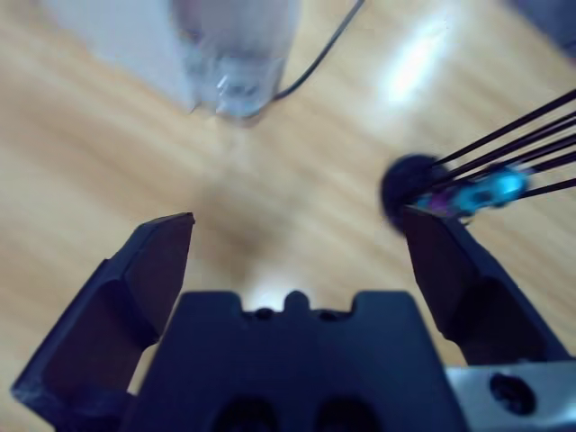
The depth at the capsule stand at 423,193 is 295 millimeters.
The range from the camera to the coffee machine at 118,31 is 224 millimeters.
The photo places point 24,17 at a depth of 269 millimeters.
